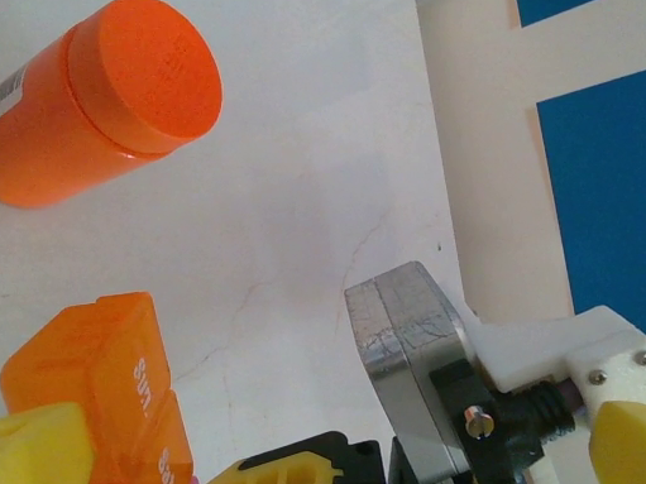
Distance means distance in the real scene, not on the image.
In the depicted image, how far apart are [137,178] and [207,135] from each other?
0.223 feet

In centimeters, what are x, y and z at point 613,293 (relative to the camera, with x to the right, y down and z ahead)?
(37.3, 6.6, 62.5)

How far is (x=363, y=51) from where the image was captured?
547 mm

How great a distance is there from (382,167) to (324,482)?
0.418m

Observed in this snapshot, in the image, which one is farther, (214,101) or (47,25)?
(47,25)

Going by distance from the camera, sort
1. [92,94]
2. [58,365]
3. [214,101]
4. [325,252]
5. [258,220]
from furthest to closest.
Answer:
[325,252] → [258,220] → [214,101] → [92,94] → [58,365]

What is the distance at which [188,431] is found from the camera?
27.9 centimetres

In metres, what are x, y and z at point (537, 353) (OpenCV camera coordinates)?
(0.042, 0.022, 0.097)

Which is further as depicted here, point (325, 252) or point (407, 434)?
point (325, 252)

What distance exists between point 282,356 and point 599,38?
0.596 meters

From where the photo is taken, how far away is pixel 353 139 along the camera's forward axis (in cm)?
49.3

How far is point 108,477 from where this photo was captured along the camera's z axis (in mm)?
104

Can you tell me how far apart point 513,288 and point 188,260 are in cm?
52.7

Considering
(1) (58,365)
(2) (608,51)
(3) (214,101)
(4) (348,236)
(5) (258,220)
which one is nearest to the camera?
(1) (58,365)

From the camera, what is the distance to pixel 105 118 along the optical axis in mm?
160

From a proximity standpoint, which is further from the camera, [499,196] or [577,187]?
[499,196]

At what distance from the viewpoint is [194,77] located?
179 millimetres

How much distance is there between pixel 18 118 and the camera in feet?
0.582

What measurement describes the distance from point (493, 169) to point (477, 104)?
0.101 metres

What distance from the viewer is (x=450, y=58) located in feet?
2.446

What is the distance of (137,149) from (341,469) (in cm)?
12.6

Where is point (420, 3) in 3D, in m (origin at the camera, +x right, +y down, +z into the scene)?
(0.152, -0.372, 0.768)

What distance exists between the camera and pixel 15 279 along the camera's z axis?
8.65 inches
